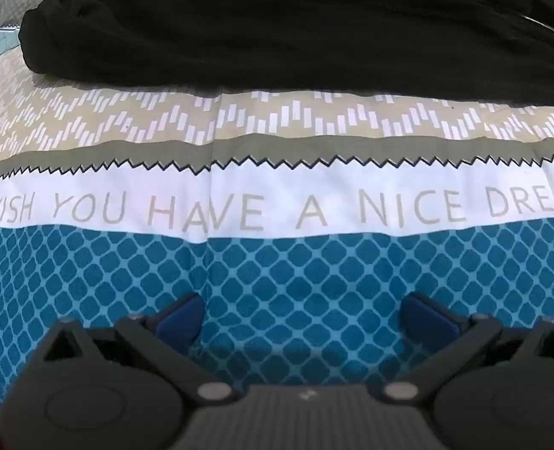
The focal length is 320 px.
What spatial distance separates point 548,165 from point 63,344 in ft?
0.825

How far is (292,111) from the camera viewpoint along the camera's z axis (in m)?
0.166

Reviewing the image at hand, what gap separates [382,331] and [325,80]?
14.3 cm

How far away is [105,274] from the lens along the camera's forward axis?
131 mm

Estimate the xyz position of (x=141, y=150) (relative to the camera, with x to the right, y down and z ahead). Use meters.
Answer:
(-0.076, -0.041, 0.160)

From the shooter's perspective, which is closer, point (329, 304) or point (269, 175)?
point (329, 304)

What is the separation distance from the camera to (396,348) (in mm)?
113

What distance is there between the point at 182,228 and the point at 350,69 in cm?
13.6

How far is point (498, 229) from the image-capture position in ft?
0.413

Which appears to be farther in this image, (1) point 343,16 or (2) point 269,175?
(1) point 343,16

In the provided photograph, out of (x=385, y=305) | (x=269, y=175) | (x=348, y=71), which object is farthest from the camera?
(x=348, y=71)

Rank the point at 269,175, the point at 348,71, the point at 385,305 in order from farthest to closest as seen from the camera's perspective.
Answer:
1. the point at 348,71
2. the point at 269,175
3. the point at 385,305

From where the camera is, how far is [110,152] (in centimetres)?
16.1

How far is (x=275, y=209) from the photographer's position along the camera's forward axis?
0.141 meters

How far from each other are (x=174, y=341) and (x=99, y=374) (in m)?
0.044

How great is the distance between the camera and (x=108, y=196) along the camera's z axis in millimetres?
149

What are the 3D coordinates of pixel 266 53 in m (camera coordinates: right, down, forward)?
(-0.009, -0.111, 0.183)

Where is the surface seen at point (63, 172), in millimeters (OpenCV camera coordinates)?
(-130, -31, 157)

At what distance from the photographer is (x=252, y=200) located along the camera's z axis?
143mm

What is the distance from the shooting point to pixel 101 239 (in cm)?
13.9

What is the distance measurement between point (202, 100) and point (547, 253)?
0.211 meters

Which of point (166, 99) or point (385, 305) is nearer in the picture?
point (385, 305)

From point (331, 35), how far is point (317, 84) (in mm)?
51
